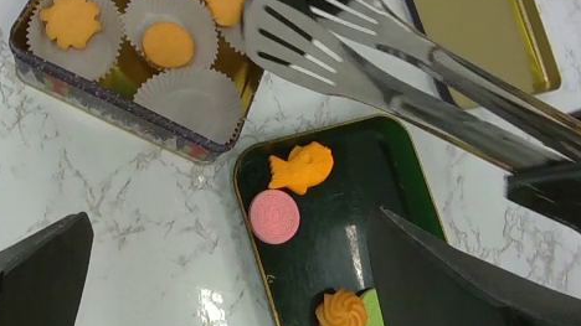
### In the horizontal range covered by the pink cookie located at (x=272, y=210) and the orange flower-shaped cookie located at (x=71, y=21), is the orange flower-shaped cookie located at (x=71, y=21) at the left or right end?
Left.

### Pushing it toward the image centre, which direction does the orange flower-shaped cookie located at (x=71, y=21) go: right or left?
Right.

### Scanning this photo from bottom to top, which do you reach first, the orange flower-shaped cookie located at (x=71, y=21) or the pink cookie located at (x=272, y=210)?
The pink cookie.

